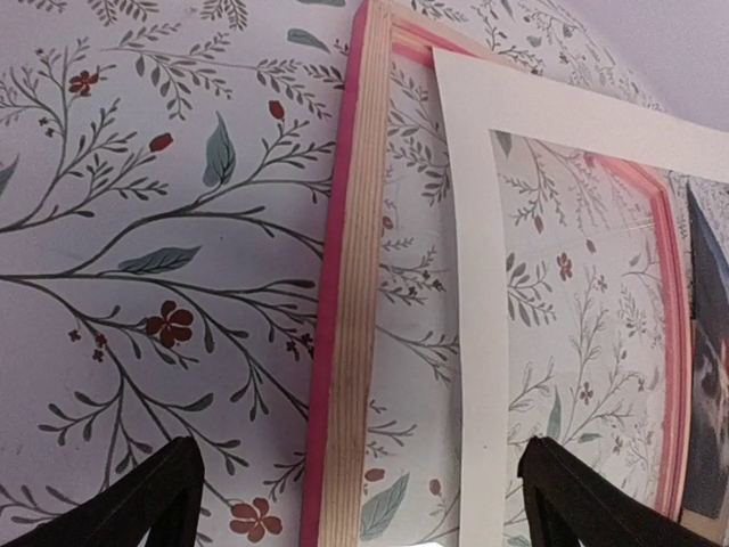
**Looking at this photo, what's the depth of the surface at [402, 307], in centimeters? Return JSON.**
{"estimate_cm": 15.8}

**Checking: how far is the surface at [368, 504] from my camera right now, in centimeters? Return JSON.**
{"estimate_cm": 13.4}

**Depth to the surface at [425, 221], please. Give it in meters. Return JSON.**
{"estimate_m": 0.172}

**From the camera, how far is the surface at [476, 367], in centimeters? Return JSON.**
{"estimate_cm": 16.8}

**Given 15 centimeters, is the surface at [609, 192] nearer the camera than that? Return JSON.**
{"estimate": false}

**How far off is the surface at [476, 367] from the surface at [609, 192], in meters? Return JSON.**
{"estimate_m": 0.201}

